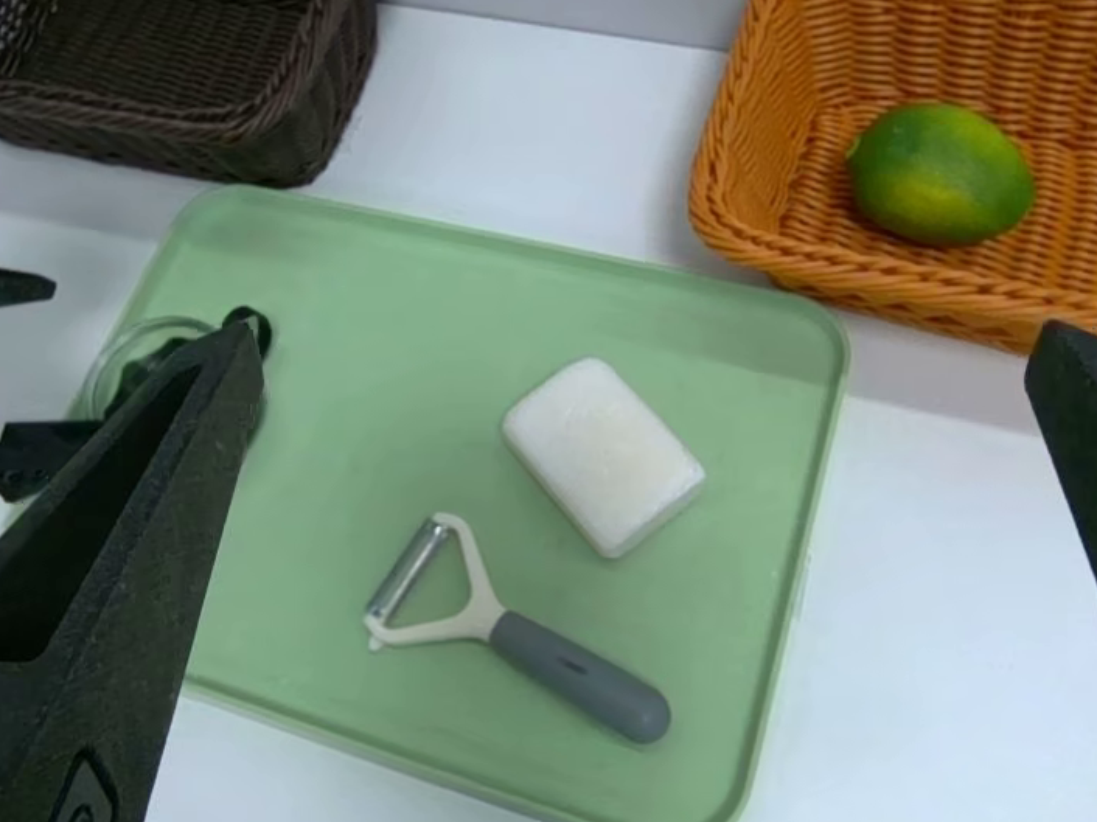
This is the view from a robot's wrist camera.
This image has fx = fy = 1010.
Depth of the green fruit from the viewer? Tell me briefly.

Looks like 45.5 cm.

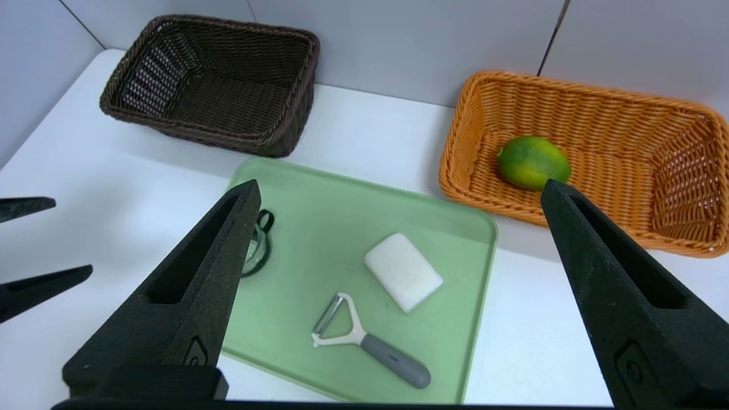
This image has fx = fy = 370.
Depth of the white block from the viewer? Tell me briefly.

Looks like 44.1 cm.

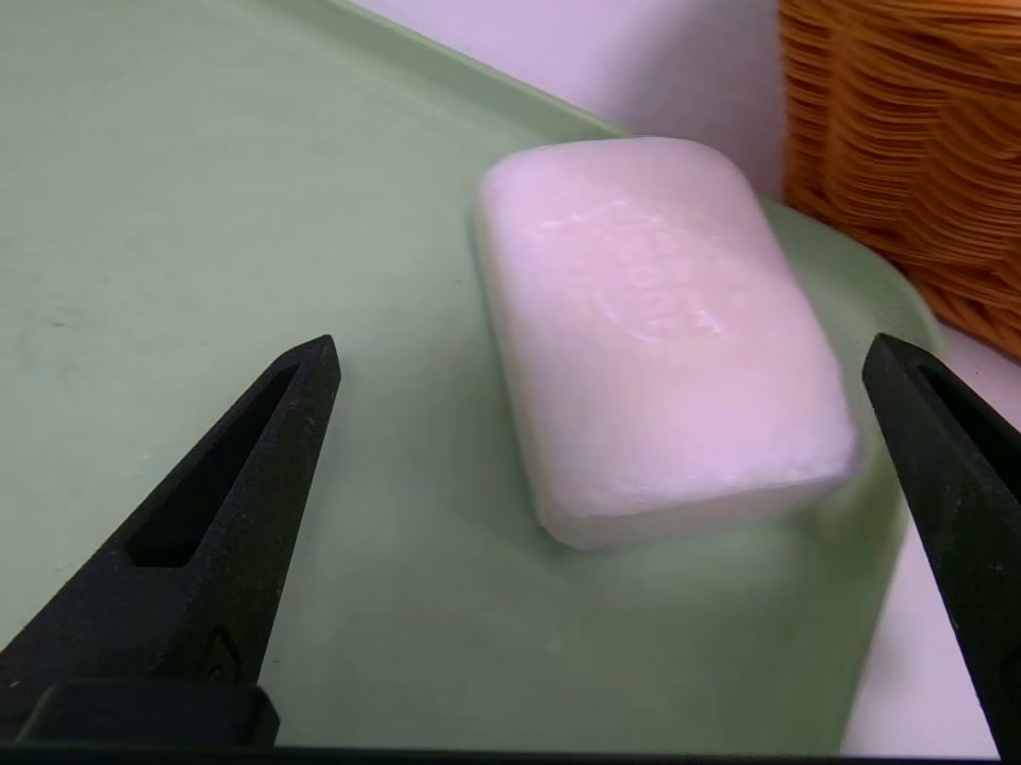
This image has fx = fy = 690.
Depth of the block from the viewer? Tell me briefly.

Looks like 12.6 cm.

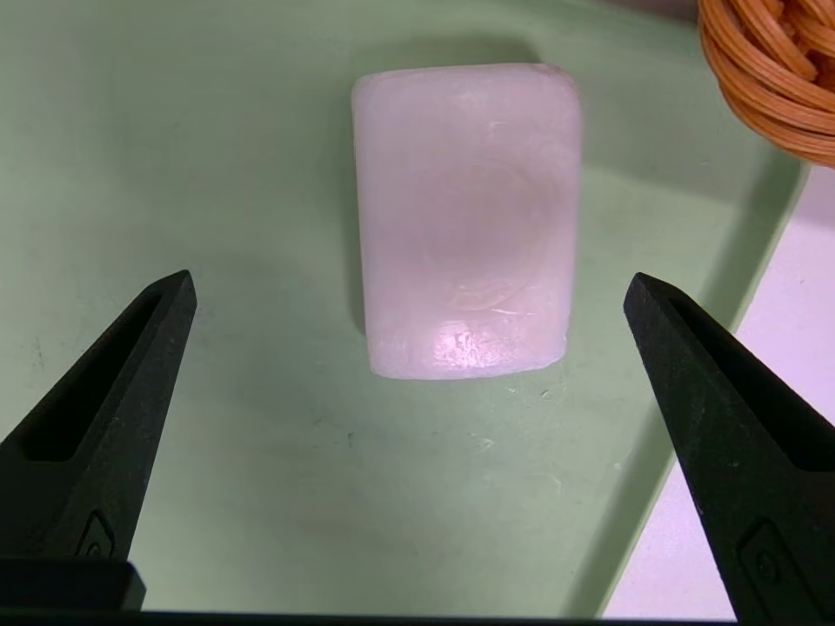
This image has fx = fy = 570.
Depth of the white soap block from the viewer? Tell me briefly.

Looks like 15.1 cm.

